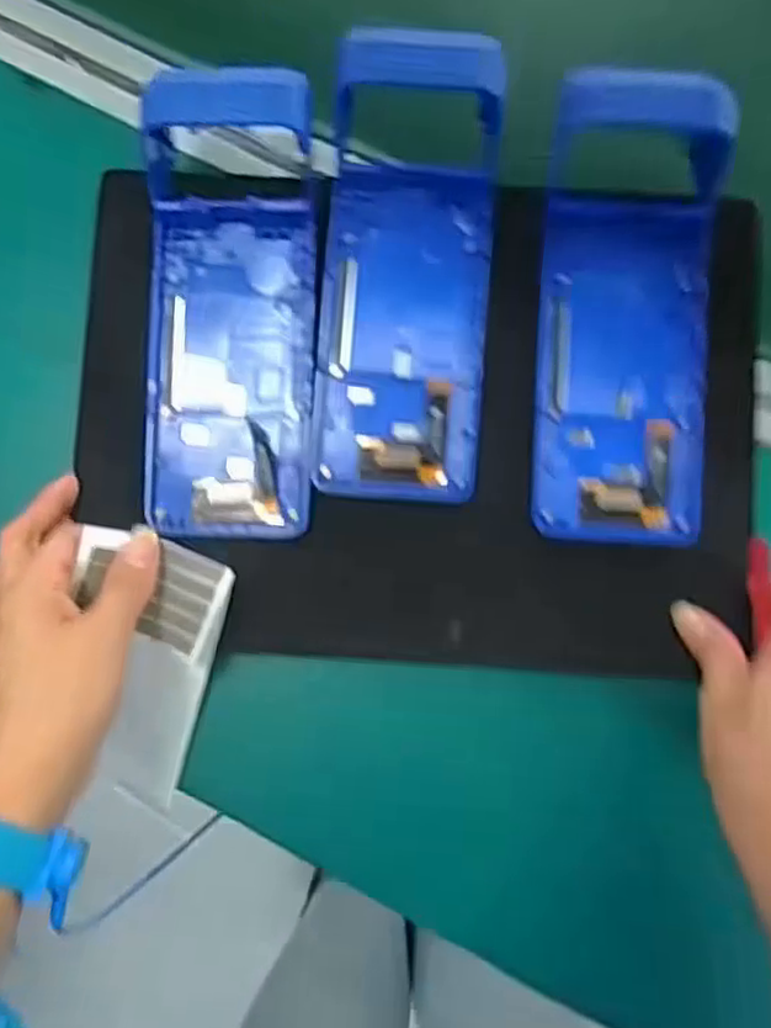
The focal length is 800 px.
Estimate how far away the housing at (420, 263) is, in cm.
40.0
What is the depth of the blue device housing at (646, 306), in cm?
39.7
